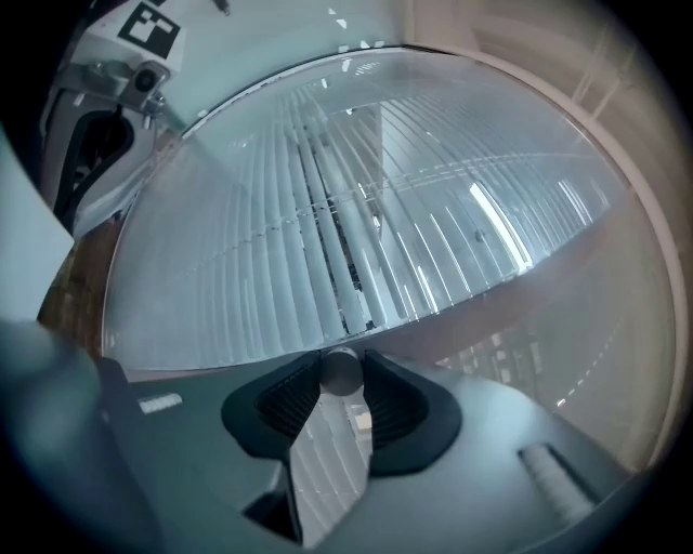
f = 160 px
distance from camera to the small round blind knob near (341, 372)? (Unit: centimeters)
Answer: around 9.5 centimetres
depth from camera for the point at (329, 374)
(Unit: centimeters)
Answer: around 9.5 centimetres
please estimate depth for the point at (324, 182)
(Unit: centimeters)
Answer: around 17.1 centimetres
From this vantage point, how far off is the point at (345, 382)? (Unit: centimeters)
Answer: around 9.4 centimetres
How far away does the point at (323, 190) sit from the point where this was shot? (Unit: centimeters)
Answer: around 16.7 centimetres
Calculate the distance from the point at (323, 190) to the point at (214, 271). (Unit: centimeters)
Answer: around 15.1 centimetres
distance camera the point at (314, 220)
(Unit: centimeters)
Answer: around 15.5 centimetres
